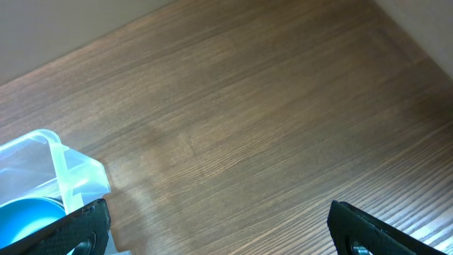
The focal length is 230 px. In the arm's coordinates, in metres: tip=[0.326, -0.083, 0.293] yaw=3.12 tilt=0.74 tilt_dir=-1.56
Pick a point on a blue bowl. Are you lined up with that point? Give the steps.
Blue bowl: at (27, 213)
Spot straight below the gripper: (231, 202)
Error right in the image ~ -0.312 m
Error up in the image ~ -0.018 m
Image right, in the arm's axes = (cos(yaw), sin(yaw)) = (cos(3.12), sin(3.12)) = (-1.000, 0.022)
Image up, in the arm's axes = (-sin(yaw), cos(yaw)) = (-0.022, -1.000)
Move = error right * image right + error up * image up = -0.312 * (-1.000, 0.022) + (-0.018) * (-0.022, -1.000) = (0.312, 0.011) m
Goal = tip + move = (0.326, -0.083) + (0.312, 0.011) = (0.638, -0.072) m
Distance to move = sqrt(0.312**2 + 0.011**2) = 0.312 m
Lined up (within 0.02 m)? 0.312 >= 0.02, so no
